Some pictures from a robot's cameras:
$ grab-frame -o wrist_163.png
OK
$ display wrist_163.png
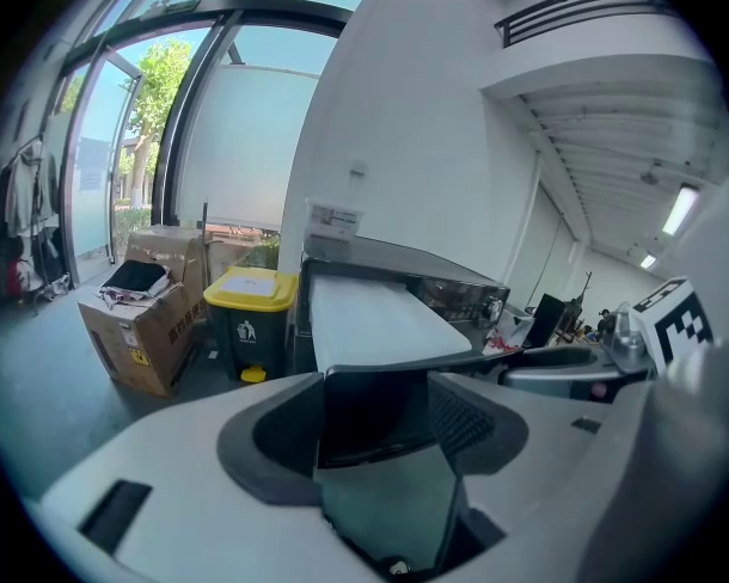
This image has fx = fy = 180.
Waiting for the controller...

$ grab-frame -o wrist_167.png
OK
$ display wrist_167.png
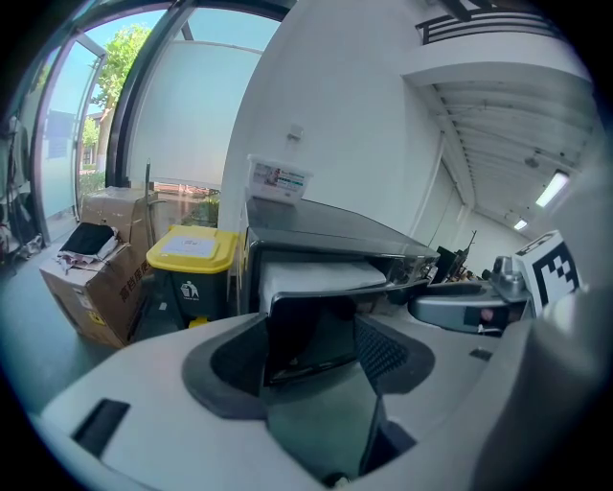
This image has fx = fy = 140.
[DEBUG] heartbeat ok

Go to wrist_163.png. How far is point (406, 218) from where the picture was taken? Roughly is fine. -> ~115 centimetres
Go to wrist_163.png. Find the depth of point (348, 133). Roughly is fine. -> ~82 centimetres
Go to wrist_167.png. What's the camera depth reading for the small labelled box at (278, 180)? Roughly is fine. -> ~32 centimetres
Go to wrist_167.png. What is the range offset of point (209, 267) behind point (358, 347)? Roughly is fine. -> ~41 centimetres
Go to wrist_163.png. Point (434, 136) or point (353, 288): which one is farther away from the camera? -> point (434, 136)
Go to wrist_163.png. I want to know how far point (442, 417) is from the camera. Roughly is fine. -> ~7 centimetres
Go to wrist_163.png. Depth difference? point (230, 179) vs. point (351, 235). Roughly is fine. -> ~46 centimetres
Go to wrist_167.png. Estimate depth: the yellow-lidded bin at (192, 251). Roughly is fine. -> ~49 centimetres
